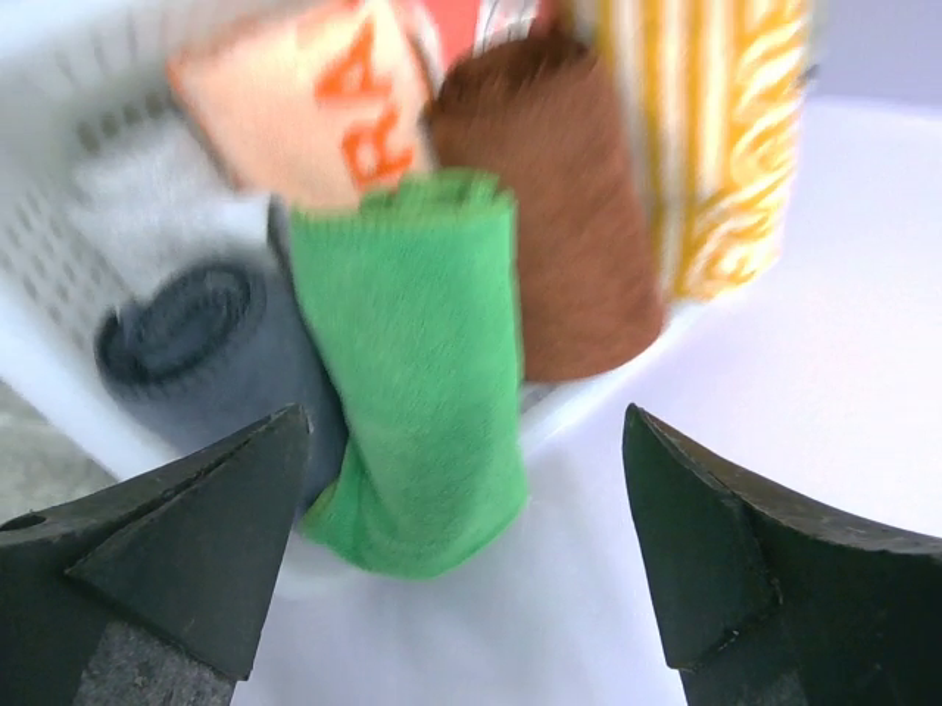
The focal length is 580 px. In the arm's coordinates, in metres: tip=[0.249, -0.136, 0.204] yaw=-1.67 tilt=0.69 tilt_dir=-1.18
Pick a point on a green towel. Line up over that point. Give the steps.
Green towel: pixel (404, 280)
Going straight down, the gripper lands at: (376, 341)
Error right in the image ≈ 0.008 m
Error up in the image ≈ 0.022 m
Image right, in the arm's axes = (cos(yaw), sin(yaw)) = (cos(-1.67), sin(-1.67)) = (-0.099, -0.995)
Image up, in the arm's axes = (-sin(yaw), cos(yaw)) = (0.995, -0.099)
Move = error right × image right + error up × image up = 0.008 × (-0.099, -0.995) + 0.022 × (0.995, -0.099) = (0.021, -0.010) m
Goal = tip + move = (0.249, -0.136) + (0.021, -0.010) = (0.270, -0.146) m
Distance to move = √(0.021² + (-0.010)²) = 0.023 m
Lined up before the move (within 0.02 m)? 0.023 ≥ 0.02, so no
